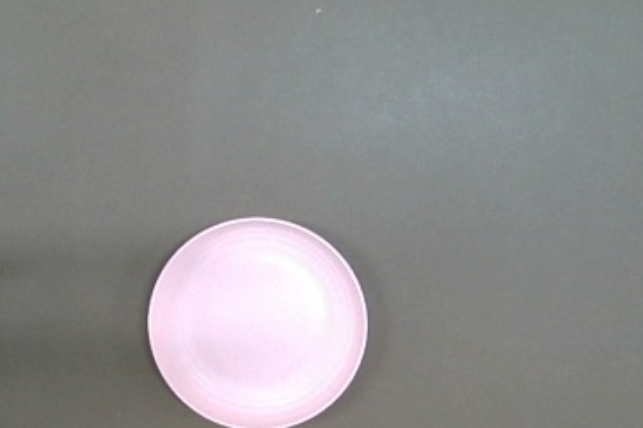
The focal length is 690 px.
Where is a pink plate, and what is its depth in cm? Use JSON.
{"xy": [258, 315], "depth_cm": 63.5}
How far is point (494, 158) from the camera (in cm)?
62.0
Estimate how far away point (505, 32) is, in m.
0.603
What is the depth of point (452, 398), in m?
0.655
